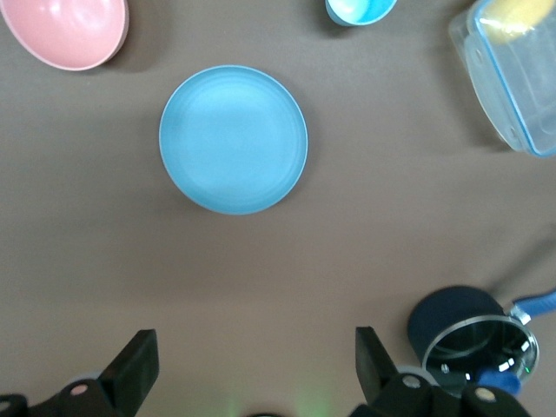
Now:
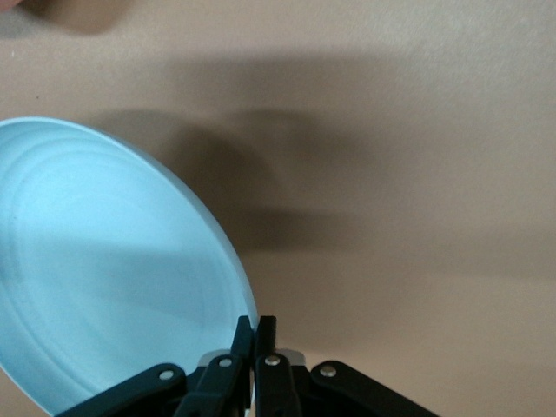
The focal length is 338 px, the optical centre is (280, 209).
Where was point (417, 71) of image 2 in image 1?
[298, 84]
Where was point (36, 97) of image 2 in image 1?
[101, 106]
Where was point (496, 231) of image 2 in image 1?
[344, 154]
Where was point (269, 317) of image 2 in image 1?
on the gripper
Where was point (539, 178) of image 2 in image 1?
[355, 127]
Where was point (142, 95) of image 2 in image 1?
[167, 101]
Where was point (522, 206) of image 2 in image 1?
[352, 140]
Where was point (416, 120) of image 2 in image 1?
[301, 105]
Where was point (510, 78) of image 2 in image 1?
[335, 85]
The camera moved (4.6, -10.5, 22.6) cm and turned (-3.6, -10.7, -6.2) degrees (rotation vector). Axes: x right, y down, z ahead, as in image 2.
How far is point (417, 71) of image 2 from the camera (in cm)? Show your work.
In image 1: (298, 84)
Lens distortion: small
Without the rotation = (298, 84) rotated by (3.6, 10.7, 6.2) degrees = (380, 61)
Shift in x = 380 − 417 = -37 px
Pixels from centre = 380 − 280 = 100 px
Depth = (focal length × move right − pixels from centre × move ahead) / shift = (338 × 4.6 − 100 × 22.6) / (-37) = (1554.8 − 2260) / (-37) = -705.2 / (-37) = 19.1 cm
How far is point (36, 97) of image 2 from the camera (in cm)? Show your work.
In image 1: (101, 106)
Lens distortion: small
Without the rotation = (101, 106) rotated by (3.6, 10.7, 6.2) degrees = (185, 76)
Shift in x = 185 − 36 = 149 px
Pixels from centre = 185 − 280 = -95 px
Depth = (focal length × move right − pixels from centre × move ahead) / shift = (338 × 4.6 − (-95) × 22.6) / 149 = (1554.8 − (-2147)) / 149 = 3701.8 / 149 = 24.8 cm
